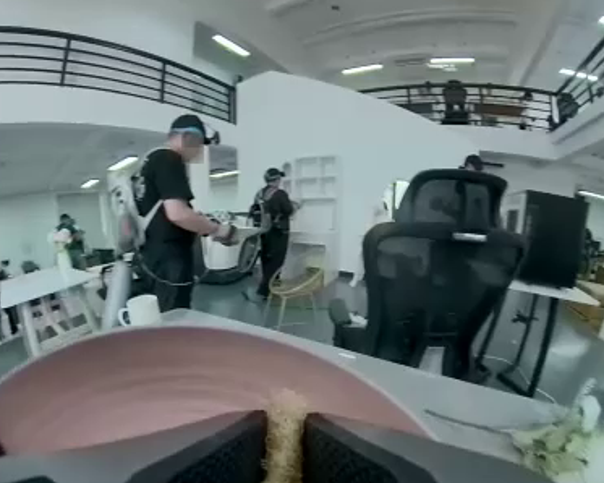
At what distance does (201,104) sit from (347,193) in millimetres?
2851

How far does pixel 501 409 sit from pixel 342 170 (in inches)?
136.49

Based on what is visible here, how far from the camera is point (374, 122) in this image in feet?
10.77

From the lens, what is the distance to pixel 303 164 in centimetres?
371.8

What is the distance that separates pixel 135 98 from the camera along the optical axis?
8.979 feet

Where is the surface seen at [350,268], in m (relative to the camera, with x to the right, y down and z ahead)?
(0.716, 0.380, 3.546)

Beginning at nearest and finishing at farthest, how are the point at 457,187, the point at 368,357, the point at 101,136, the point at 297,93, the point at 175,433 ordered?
the point at 175,433
the point at 368,357
the point at 457,187
the point at 101,136
the point at 297,93

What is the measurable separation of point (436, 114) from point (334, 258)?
3398 mm

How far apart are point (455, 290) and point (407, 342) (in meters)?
0.23

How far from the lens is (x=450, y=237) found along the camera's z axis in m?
0.58

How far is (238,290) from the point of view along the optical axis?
3.14 m

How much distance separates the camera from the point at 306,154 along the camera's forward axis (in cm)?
369.2

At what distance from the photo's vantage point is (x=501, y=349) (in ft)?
5.20

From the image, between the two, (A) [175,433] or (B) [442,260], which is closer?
(A) [175,433]

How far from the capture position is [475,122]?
3.86 metres

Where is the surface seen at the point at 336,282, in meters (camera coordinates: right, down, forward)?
(0.494, 0.585, 3.460)

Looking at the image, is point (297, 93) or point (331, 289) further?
point (297, 93)

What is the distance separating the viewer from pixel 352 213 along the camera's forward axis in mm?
3510

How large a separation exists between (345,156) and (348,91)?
0.97 meters

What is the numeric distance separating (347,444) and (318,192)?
12.156 feet

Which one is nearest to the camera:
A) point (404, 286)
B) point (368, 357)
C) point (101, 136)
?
point (368, 357)

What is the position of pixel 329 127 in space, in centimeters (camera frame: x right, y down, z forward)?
(40.5, -167.3, 352.0)

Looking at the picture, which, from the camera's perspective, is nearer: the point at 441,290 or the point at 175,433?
the point at 175,433
